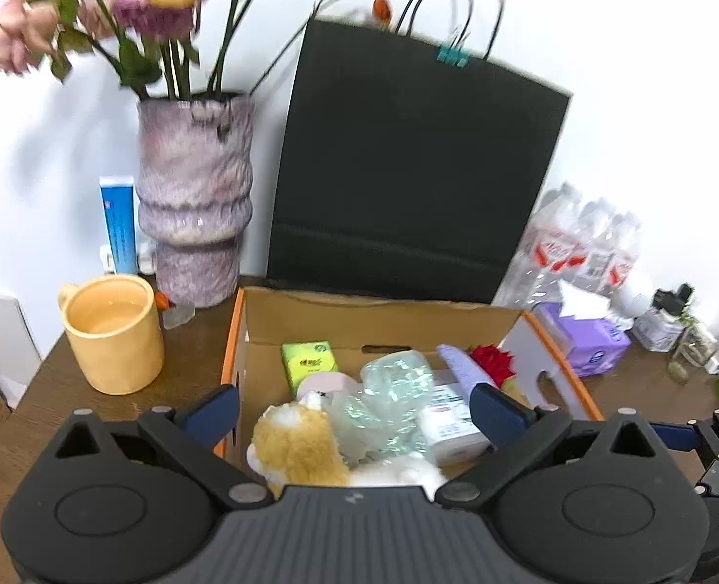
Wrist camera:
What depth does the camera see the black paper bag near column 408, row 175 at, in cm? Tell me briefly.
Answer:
Roughly 31.6 cm.
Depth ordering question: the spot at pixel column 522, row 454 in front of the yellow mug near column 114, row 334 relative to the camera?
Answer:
yes
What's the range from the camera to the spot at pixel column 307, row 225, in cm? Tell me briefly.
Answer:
Maybe 34.0 cm.
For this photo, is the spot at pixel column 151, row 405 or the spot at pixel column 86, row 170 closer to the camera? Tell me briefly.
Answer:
The spot at pixel column 151, row 405 is the nearer one.
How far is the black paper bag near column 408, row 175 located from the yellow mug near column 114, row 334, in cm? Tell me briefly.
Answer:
I get 28.9 cm.
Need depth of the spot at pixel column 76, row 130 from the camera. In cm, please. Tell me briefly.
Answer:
I'd say 35.8 cm.
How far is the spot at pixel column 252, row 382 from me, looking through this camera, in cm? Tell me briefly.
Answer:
It's 33.0 cm away.
